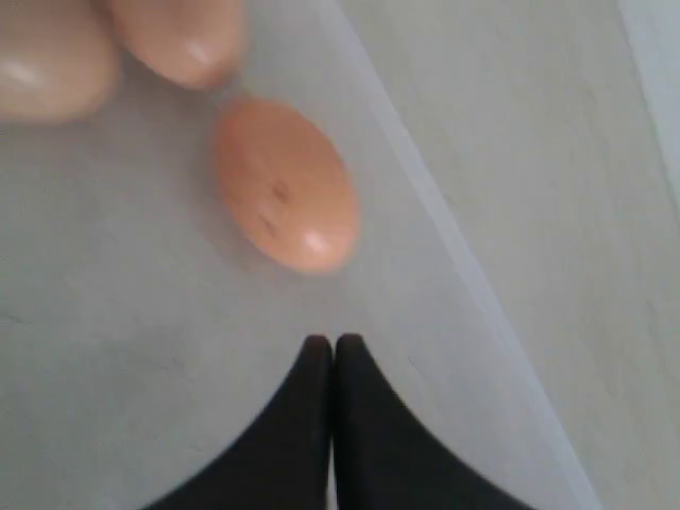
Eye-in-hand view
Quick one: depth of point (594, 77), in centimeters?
around 31.6 cm
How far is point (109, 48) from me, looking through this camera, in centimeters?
around 14.9 cm
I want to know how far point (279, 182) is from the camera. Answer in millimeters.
around 159 mm
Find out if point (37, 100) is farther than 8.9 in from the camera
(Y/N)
N
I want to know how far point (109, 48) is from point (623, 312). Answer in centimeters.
around 28.7 cm
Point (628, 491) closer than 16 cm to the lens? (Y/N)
N
